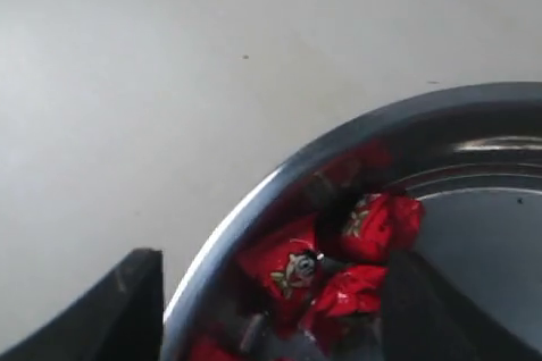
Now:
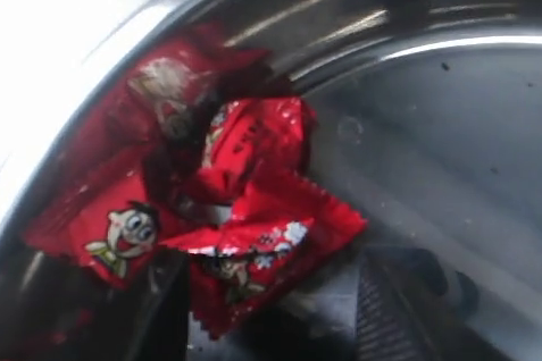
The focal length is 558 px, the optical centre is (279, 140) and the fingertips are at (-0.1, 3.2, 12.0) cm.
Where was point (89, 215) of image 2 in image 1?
[277, 253]
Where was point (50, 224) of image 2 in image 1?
[253, 254]
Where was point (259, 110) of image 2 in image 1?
[392, 204]
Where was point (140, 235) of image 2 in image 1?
[305, 273]
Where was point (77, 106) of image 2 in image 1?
[286, 184]
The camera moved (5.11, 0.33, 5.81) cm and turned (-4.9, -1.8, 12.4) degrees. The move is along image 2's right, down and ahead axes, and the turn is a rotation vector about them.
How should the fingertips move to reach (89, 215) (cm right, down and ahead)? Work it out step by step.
Match in image 1: (277, 253)
Lens distortion: small
Corrected for the turn = (277, 253) rotated by (4.9, 1.8, -12.4) degrees = (313, 200)
Parallax in x = 313 - 89 = 224 px
Pixels from centre = 313 - 279 = 34 px
Depth = (focal length * move right - pixels from centre * move ahead) / parallax = (558 * 5.11 - 34 * 5.81) / 224 = (2851.38 - 197.54) / 224 = 2653.84 / 224 = 11.8 cm
Right of the camera = (x - centre x) * depth / focal length = (89 - 279) * 11.8 / 558 = -4.0 cm
Down from the camera = (y - centre y) * depth / focal length = (215 - 140) * 11.8 / 558 = 1.6 cm
From the fingertips = (right, down, depth) - fingertips = (-4.0, 1.6, 11.8) - (-0.1, 3.2, 12.0) = (-3.9, -1.6, -0.2) cm
Between the fingers? maybe
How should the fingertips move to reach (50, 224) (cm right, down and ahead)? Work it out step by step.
Match in image 1: (253, 254)
Lens distortion: small
Corrected for the turn = (253, 254) rotated by (4.9, 1.8, -12.4) degrees = (290, 206)
Parallax in x = 290 - 50 = 240 px
Pixels from centre = 290 - 279 = 11 px
Depth = (focal length * move right - pixels from centre * move ahead) / parallax = (558 * 5.11 - 11 * 5.81) / 240 = (2851.38 - 63.91) / 240 = 2787.47 / 240 = 11.6 cm
Right of the camera = (x - centre x) * depth / focal length = (50 - 279) * 11.6 / 558 = -4.8 cm
Down from the camera = (y - centre y) * depth / focal length = (224 - 140) * 11.6 / 558 = 1.7 cm
From the fingertips = (right, down, depth) - fingertips = (-4.8, 1.7, 11.6) - (-0.1, 3.2, 12.0) = (-4.7, -1.5, -0.4) cm
Between the fingers? maybe
